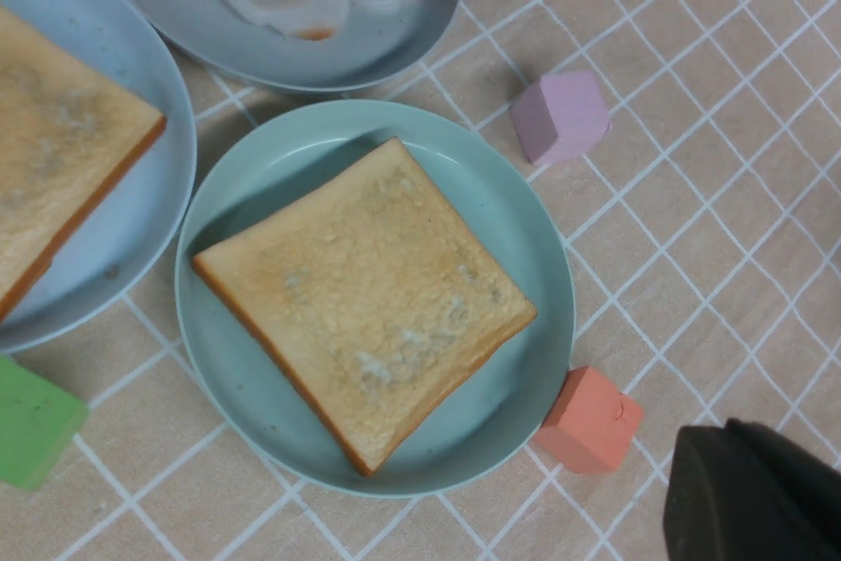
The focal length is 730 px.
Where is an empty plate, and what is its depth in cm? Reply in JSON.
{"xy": [515, 209], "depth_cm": 38.1}
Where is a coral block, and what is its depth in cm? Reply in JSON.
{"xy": [592, 419], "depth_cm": 33.7}
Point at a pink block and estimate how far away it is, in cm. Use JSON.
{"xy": [562, 116], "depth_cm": 38.4}
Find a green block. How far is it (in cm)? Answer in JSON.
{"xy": [4, 419], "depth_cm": 25.3}
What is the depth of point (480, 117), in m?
0.414
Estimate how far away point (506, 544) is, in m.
0.339
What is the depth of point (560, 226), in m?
0.409
